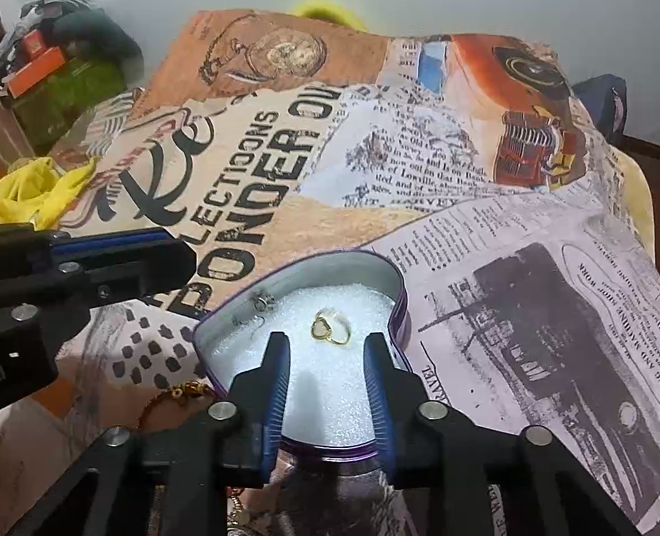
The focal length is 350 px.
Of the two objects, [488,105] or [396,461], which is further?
[488,105]

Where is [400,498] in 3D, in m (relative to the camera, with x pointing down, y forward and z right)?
(0.092, 0.116, 0.029)

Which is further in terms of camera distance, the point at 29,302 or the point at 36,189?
the point at 36,189

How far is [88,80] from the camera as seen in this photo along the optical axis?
1.13 m

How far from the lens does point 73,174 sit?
50.4cm

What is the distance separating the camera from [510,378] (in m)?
0.14

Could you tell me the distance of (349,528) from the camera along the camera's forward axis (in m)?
0.11

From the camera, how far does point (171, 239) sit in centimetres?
11.7

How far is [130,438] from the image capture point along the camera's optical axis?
6.0cm

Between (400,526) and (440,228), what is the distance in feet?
0.56

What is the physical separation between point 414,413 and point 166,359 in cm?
15.0

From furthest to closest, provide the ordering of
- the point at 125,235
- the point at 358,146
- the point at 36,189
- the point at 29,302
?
the point at 36,189 → the point at 358,146 → the point at 125,235 → the point at 29,302

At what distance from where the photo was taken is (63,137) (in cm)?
87.9

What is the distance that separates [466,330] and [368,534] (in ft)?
0.35

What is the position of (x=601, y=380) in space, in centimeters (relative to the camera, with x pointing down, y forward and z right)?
(5.7, 13.0, 13.6)

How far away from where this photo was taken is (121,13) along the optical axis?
108.6 centimetres

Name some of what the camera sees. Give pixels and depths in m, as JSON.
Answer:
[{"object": "heart-shaped tin", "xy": [399, 289], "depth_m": 0.156}]

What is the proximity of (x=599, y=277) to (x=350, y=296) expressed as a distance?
6.24 inches
